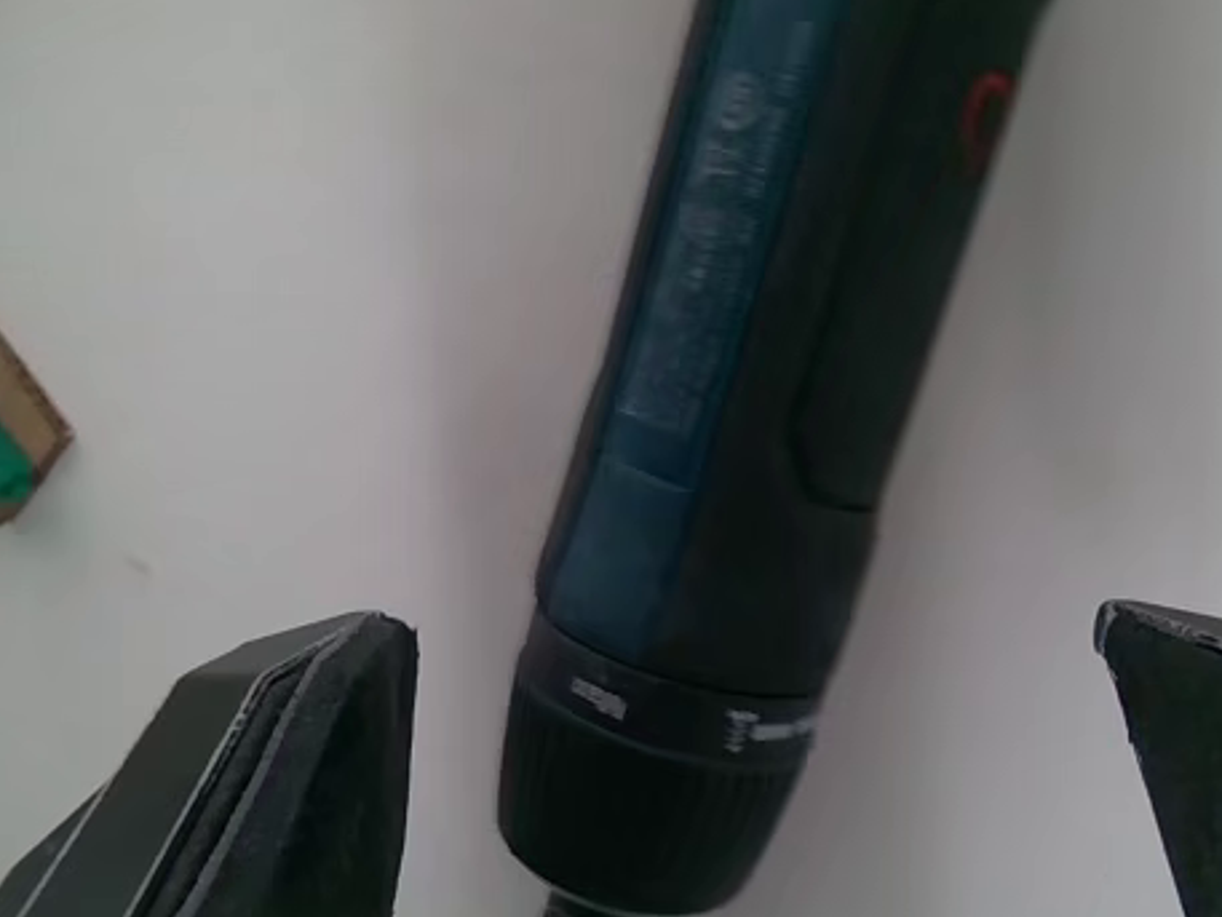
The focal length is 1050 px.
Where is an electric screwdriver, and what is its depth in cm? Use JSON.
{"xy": [760, 391], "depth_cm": 11.8}
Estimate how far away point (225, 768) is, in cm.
6.7
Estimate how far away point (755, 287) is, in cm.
11.5
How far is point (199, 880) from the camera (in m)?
0.061
